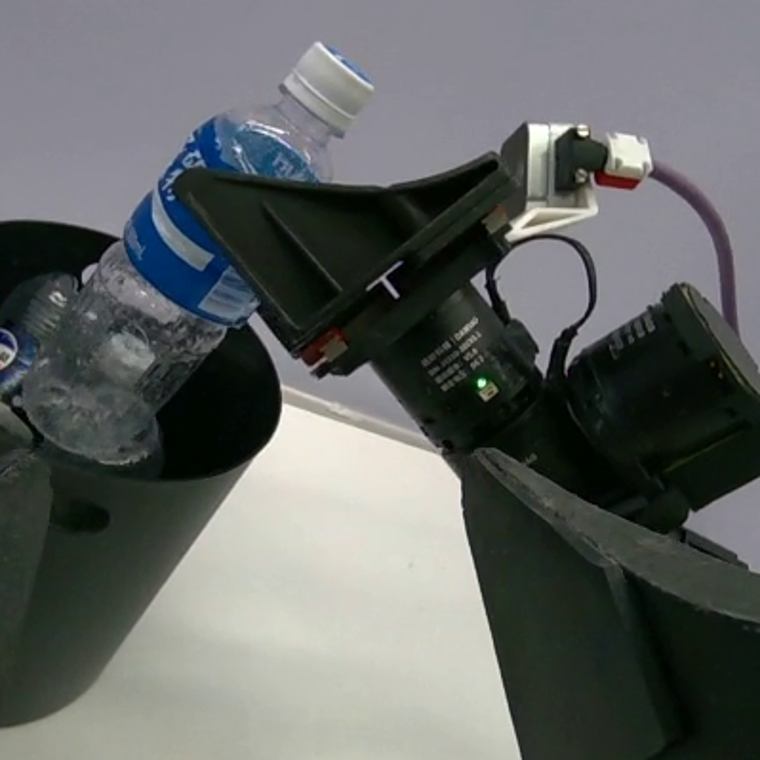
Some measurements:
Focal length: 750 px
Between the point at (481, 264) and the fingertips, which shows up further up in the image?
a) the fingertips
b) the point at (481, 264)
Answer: b
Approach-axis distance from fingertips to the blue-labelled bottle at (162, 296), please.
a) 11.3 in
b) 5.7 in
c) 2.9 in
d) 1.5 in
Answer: b
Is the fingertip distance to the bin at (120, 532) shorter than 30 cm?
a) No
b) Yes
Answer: b
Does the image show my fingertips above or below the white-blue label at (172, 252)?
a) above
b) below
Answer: b
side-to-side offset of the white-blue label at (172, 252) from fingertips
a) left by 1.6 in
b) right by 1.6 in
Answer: a
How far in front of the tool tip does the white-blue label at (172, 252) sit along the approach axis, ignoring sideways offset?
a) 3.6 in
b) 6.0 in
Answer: b
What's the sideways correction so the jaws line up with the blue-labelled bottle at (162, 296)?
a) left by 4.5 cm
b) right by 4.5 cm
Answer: a
